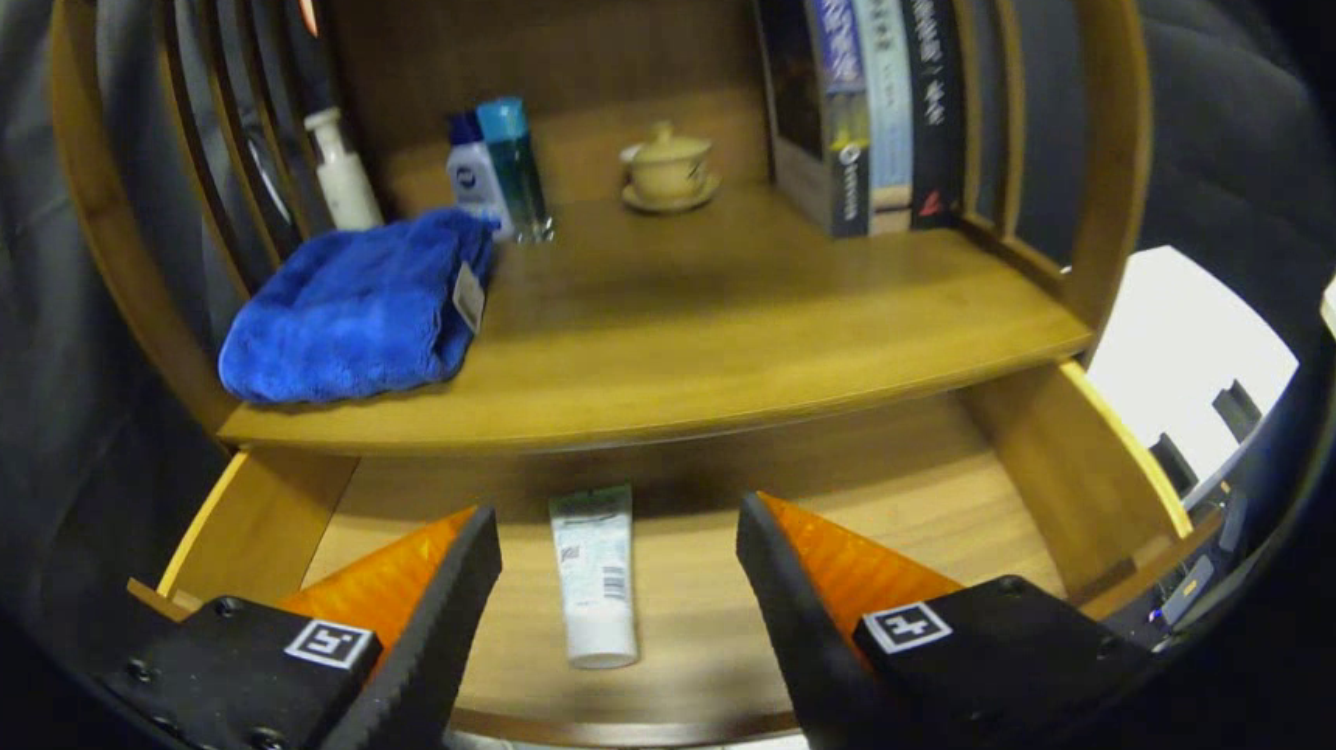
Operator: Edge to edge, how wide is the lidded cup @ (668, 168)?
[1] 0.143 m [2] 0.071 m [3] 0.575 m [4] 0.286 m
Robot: [2]
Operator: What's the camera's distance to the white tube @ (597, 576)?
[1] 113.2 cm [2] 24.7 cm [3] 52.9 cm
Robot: [2]
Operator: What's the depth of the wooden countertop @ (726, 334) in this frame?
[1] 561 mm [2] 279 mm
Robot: [2]
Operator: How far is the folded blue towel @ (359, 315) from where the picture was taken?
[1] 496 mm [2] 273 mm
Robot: [2]
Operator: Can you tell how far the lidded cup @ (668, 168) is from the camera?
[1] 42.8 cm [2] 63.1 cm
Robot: [1]
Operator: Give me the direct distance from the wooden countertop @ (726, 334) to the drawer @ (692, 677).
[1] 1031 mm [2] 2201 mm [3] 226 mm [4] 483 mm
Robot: [3]
